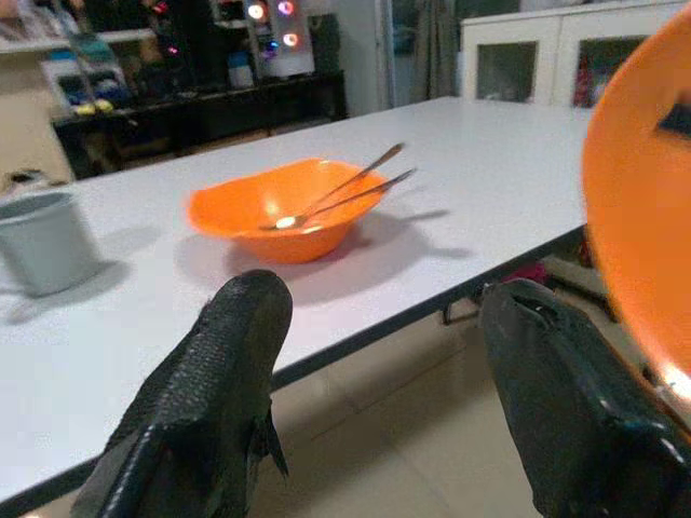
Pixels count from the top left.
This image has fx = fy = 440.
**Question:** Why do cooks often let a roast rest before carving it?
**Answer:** Resting helps the meat hold on to its juices when it is cut.

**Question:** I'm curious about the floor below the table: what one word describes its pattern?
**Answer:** Tiled

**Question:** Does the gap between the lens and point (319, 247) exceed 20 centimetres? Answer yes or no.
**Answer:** yes

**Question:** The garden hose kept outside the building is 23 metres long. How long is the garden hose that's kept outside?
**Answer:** The garden hose is 23 metres long.

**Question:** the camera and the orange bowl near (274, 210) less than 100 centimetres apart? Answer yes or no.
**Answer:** yes

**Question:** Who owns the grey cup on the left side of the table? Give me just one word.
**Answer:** Unknown

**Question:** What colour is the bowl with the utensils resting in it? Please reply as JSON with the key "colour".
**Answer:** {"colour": "orange"}

